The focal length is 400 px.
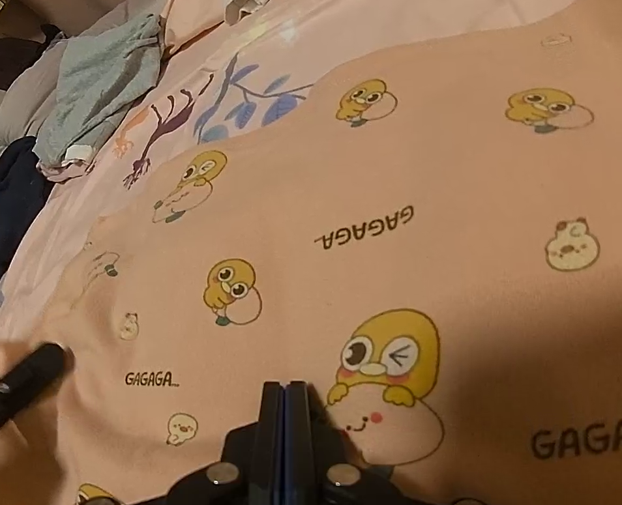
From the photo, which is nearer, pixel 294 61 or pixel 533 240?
pixel 533 240

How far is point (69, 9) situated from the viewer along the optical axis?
1.146 metres

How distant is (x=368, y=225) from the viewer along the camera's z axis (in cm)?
11.8

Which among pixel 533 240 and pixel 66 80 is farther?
pixel 66 80

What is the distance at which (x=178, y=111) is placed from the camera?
33.7 cm

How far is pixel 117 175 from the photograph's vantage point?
0.353 m

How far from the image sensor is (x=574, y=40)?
0.108m

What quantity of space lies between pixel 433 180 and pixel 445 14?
0.131 m

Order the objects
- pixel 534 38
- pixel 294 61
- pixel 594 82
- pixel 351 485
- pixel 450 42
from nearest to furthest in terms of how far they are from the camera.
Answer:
1. pixel 351 485
2. pixel 594 82
3. pixel 534 38
4. pixel 450 42
5. pixel 294 61

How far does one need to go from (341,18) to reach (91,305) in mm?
241

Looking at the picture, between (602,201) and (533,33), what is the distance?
9.2cm

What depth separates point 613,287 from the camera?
0.216 ft

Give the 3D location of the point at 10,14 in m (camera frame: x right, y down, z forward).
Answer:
(-1.208, -1.042, 1.072)

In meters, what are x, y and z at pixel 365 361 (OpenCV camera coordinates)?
(0.014, 0.027, 0.095)

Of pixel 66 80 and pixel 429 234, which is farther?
pixel 66 80

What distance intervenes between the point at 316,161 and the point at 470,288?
83 millimetres

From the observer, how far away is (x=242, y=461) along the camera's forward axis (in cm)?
8.3

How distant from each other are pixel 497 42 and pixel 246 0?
0.383m

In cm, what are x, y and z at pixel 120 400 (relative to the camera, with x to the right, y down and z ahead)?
(-8.2, 6.3, 14.9)

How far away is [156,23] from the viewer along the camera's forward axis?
485 mm

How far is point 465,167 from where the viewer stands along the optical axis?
4.04 inches

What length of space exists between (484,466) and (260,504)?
46 millimetres

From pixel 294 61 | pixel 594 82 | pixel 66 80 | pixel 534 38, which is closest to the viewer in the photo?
pixel 594 82
